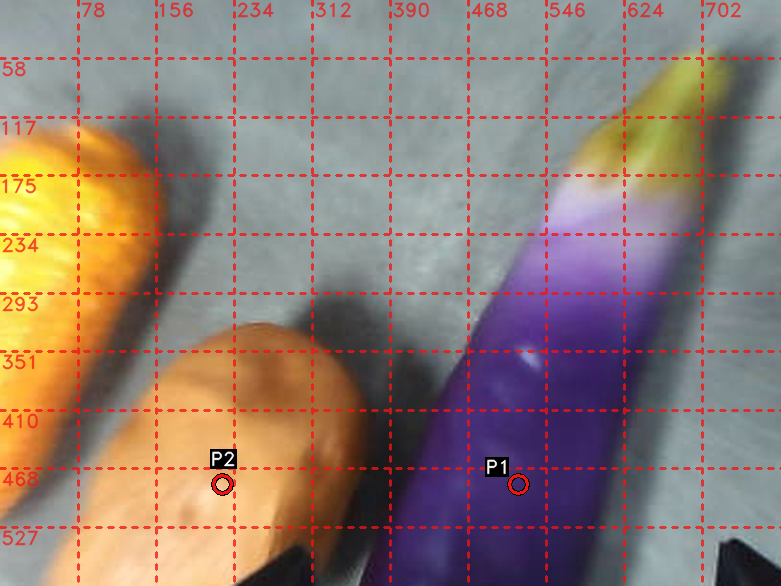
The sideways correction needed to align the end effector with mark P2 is 0.066m left.
